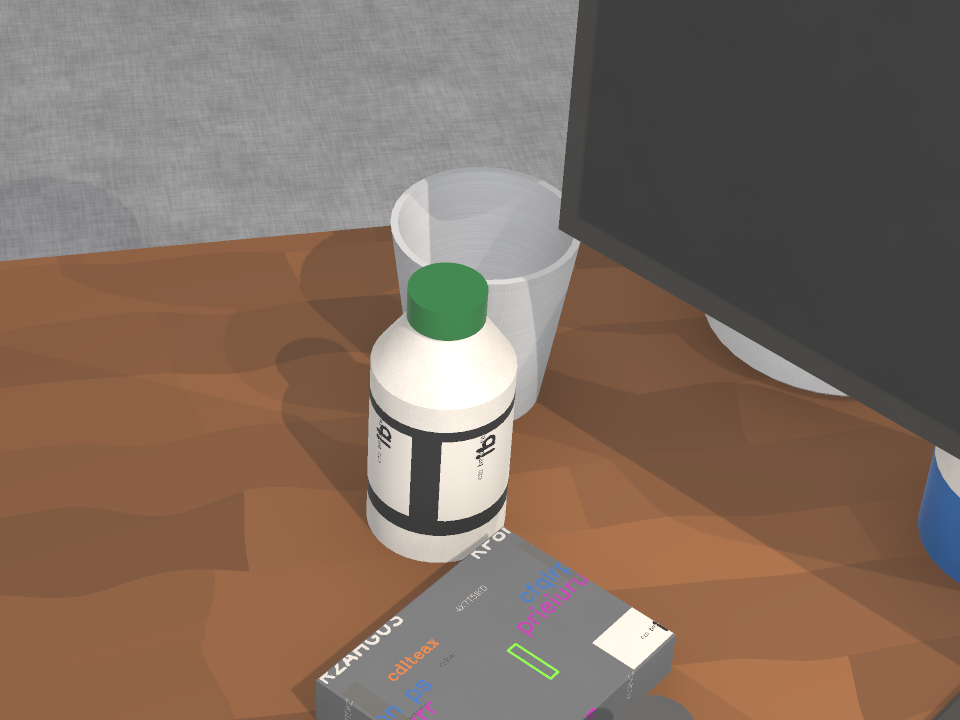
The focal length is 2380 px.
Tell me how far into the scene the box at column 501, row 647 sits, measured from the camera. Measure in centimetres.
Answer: 87.2
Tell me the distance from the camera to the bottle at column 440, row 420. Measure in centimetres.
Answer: 88.4
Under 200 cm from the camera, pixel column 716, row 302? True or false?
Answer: true
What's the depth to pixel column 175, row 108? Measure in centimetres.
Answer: 243.9
